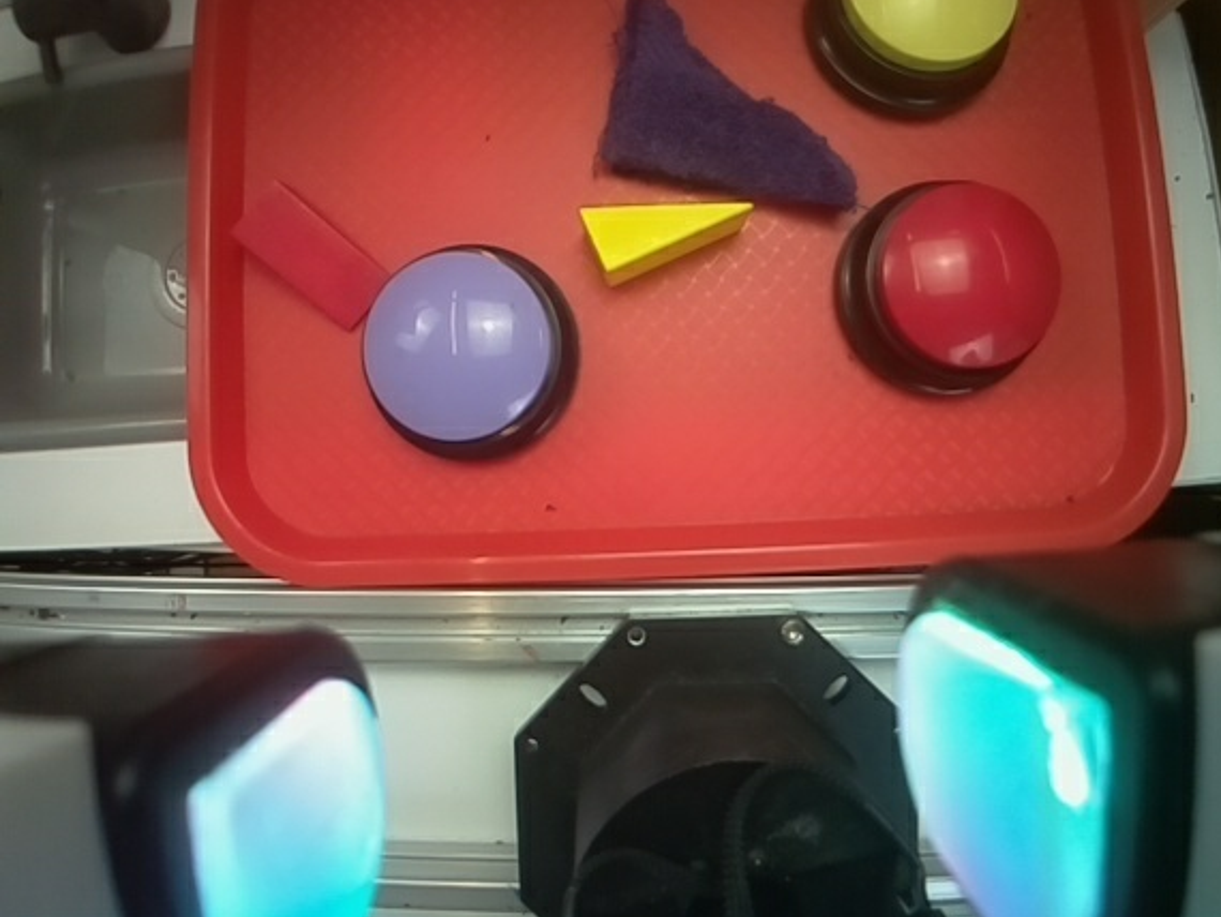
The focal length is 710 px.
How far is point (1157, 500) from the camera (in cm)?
28.2
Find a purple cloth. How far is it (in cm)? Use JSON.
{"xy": [707, 121], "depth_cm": 27.9}
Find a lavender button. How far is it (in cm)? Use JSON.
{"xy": [465, 346], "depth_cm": 25.6}
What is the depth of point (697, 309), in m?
0.29
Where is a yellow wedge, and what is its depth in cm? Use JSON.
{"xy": [660, 236], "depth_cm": 26.2}
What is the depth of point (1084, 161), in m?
0.30
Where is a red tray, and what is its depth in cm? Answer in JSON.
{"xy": [686, 498], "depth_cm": 28.8}
